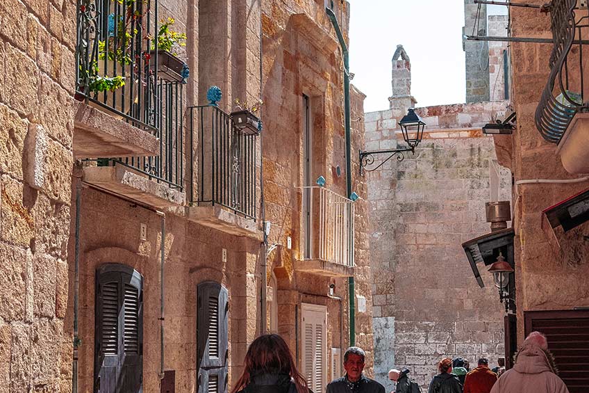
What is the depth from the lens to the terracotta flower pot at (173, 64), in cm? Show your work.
Edge pixels: (168, 52), (168, 81)
Physical size across the line of sight ≈ 25.5 cm
Apparent size = 81 − 52 = 29 px
Focal length ≈ 1060 px
Depth = focal length × physical size / apparent size = 1060 × 25.5 / 29 = 932.1 cm
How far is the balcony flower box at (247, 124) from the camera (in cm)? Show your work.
Edge pixels: (231, 112), (260, 132)
Physical size across the line of sight ≈ 38.2 cm
Apparent size = √((260 − 231)² + (132 − 112)²) = 35 px
Depth = focal length × physical size / apparent size = 1060 × 38.2 / 35 = 1156.9 cm
